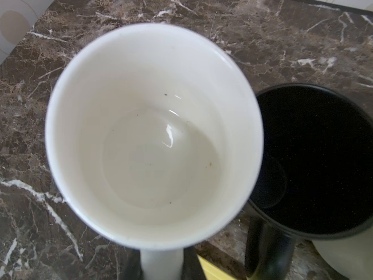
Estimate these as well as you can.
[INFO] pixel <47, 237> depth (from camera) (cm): 20
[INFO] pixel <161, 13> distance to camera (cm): 31
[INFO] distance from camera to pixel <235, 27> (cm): 29
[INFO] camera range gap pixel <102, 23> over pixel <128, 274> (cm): 24
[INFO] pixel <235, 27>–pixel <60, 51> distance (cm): 28
